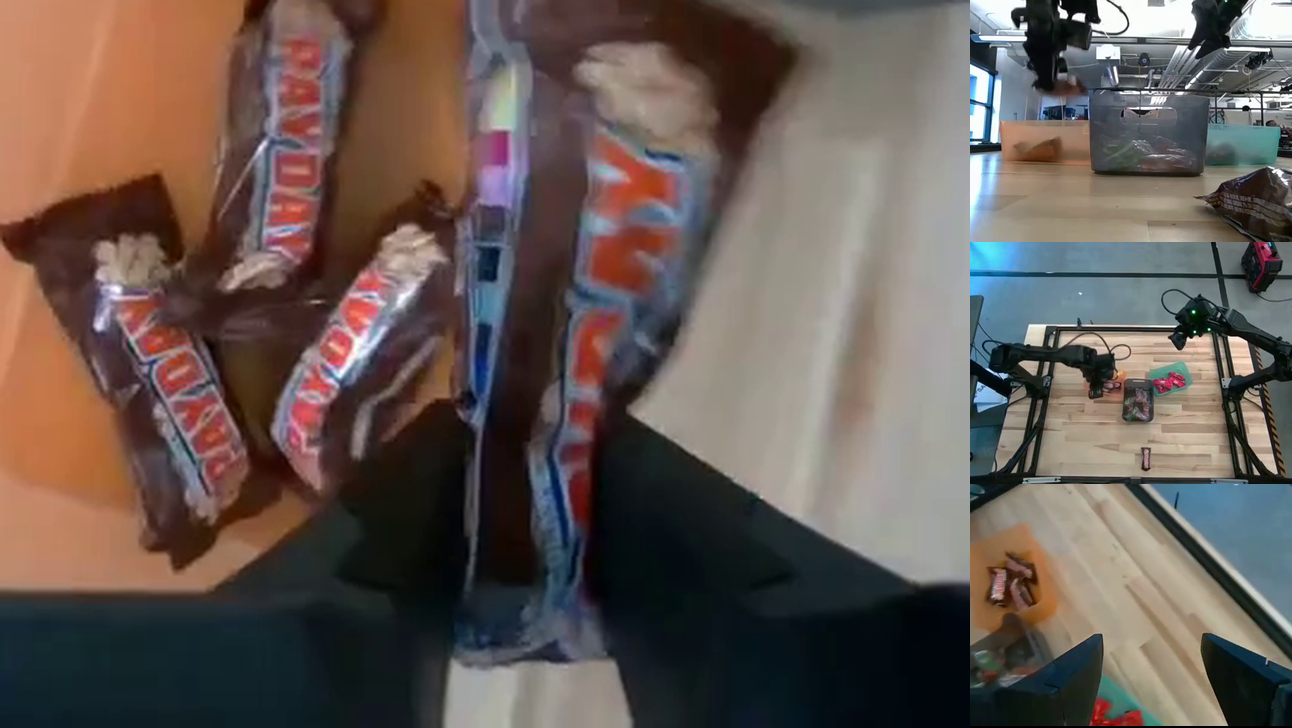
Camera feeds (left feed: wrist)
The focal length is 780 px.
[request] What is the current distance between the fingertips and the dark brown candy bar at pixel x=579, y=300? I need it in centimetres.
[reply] My estimate: 3.0 centimetres.
